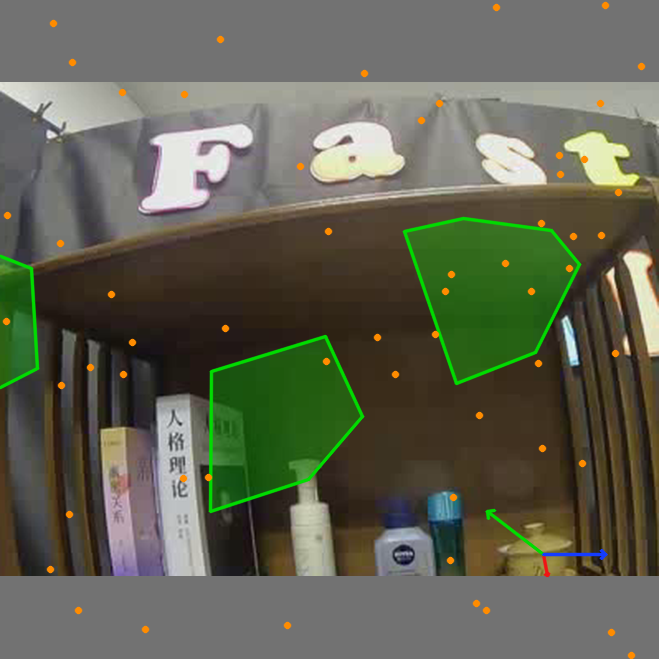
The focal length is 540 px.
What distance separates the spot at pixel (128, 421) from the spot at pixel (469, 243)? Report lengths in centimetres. 44.8
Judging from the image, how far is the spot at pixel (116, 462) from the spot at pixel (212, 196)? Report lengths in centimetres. 119.8
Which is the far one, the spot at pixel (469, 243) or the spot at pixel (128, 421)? spot at pixel (128, 421)
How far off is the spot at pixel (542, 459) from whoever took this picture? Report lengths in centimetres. 61.7
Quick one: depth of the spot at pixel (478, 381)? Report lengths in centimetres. 66.9
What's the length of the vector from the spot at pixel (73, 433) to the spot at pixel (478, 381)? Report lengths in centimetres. 48.8
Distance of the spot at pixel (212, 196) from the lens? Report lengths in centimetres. 151.5
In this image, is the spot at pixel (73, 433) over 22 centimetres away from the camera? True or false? true
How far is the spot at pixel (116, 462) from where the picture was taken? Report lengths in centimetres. 48.0
